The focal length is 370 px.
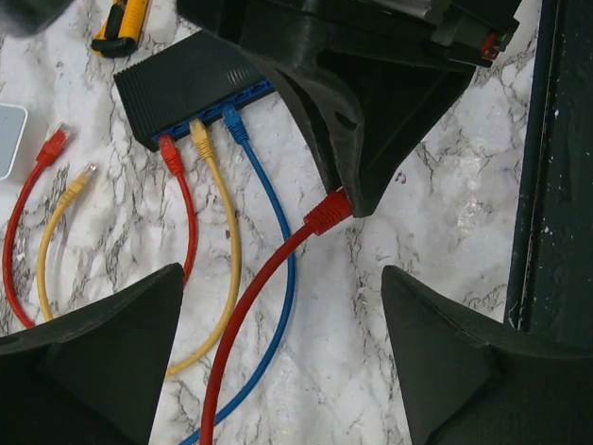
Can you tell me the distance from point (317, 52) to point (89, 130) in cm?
32.9

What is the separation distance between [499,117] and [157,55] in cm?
27.6

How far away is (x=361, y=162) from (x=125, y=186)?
247mm

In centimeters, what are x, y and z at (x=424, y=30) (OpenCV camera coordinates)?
(3.3, -5.0, 9.6)

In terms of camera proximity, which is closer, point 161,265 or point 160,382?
point 160,382

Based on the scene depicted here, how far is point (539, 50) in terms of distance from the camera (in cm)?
28.0

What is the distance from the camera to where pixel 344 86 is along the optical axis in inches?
3.53

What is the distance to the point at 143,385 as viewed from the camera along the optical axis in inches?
4.33

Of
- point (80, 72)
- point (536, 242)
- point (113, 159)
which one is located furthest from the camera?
point (80, 72)

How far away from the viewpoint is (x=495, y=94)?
280 mm

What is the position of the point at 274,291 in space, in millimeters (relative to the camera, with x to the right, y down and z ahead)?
(-17, 53, 284)

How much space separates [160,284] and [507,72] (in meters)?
0.29

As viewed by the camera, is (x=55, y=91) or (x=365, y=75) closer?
(x=365, y=75)

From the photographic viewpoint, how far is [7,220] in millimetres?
338

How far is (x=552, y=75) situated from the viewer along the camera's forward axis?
0.902ft

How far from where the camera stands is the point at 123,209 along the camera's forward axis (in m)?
0.32

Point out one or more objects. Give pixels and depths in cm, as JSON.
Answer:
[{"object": "switch", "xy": [183, 91], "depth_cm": 29.7}, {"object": "red plug", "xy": [326, 213], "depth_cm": 17.8}]

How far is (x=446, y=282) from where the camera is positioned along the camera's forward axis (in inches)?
10.38
